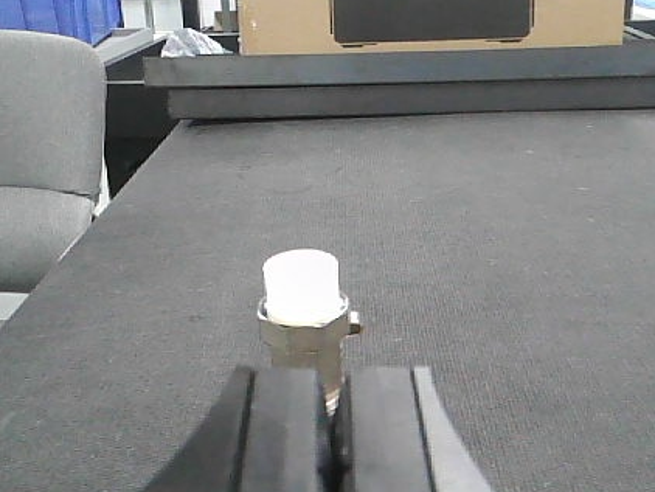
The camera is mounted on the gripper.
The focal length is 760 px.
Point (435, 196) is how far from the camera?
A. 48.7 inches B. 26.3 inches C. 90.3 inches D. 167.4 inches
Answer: B
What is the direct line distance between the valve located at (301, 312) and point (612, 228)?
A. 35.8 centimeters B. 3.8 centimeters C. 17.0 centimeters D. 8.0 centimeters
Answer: A
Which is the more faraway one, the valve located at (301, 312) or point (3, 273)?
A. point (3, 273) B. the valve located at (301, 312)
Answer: A
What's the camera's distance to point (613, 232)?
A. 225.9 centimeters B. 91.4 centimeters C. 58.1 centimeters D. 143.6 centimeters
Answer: C
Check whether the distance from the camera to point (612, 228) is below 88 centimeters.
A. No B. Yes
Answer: B
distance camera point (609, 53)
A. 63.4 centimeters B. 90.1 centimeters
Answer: B
